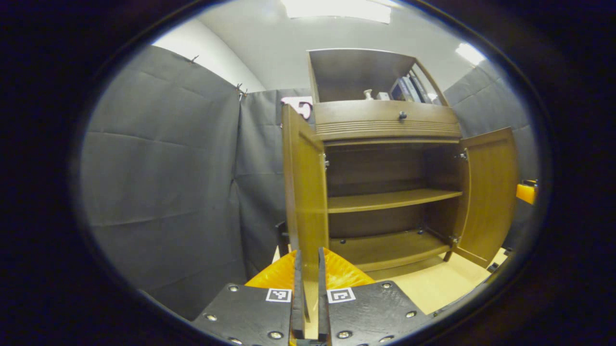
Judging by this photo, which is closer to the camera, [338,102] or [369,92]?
[338,102]

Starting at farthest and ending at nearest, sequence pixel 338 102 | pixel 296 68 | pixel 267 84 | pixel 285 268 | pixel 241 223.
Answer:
pixel 267 84 > pixel 296 68 > pixel 241 223 > pixel 338 102 > pixel 285 268

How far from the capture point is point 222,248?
77.3 centimetres

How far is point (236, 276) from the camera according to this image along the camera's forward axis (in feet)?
2.573

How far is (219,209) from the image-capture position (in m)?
0.847

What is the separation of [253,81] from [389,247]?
283.2 cm

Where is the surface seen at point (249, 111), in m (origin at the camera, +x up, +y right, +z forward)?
(0.643, -0.510, 1.183)

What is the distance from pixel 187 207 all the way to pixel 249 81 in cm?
218.6

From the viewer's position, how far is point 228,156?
1.008 m

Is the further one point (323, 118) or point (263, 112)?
point (263, 112)

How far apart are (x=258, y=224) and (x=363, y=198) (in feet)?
2.644

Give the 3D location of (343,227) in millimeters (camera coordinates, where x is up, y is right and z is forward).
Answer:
(-341, 211, 830)

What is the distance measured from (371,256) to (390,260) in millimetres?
102

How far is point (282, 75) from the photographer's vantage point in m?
2.142

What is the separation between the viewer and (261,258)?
1035 millimetres

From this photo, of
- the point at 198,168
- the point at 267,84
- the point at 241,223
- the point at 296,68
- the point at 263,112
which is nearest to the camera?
the point at 198,168

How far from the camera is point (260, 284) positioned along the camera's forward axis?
2.77 inches

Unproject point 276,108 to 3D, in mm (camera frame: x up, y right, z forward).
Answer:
(666, -268, 1222)

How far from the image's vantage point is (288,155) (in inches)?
7.08

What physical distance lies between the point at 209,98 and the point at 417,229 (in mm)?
1741

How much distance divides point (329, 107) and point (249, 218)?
3.232 feet

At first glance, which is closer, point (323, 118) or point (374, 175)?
point (323, 118)

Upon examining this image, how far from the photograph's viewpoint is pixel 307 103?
123.3 centimetres
